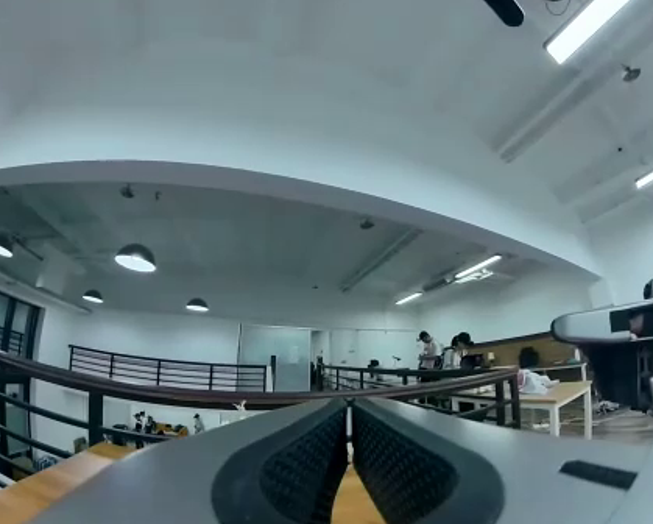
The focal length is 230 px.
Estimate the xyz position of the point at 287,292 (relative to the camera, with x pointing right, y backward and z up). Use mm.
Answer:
(-1127, -6710, -864)

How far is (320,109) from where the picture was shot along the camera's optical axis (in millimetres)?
1753

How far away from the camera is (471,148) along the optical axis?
7.481ft

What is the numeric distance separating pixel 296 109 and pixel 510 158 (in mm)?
2660

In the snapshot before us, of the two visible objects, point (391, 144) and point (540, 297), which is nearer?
point (391, 144)

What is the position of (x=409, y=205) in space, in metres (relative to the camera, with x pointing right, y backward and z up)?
(0.569, -1.574, 0.405)

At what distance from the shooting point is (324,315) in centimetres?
668.7

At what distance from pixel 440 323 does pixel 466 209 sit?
5.038m

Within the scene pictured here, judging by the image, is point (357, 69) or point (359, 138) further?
point (357, 69)

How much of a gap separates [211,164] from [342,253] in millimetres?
4163

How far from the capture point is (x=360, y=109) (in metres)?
1.913

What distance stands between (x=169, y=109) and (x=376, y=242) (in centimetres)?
415.2

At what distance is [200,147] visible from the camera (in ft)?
4.308

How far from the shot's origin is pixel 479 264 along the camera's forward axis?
4.454 m

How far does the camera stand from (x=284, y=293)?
6691 millimetres

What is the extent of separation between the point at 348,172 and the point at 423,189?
61.1 centimetres

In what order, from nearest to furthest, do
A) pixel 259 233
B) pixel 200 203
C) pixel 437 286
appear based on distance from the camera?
pixel 200 203 → pixel 259 233 → pixel 437 286

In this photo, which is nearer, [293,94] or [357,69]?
[293,94]

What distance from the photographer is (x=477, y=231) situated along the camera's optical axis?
5.877ft

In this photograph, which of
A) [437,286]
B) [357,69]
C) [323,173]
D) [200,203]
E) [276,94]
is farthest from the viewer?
[437,286]

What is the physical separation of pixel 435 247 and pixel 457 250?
0.551 meters

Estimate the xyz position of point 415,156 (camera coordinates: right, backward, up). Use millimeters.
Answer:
(735, -1851, 906)

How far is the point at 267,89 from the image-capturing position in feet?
5.579
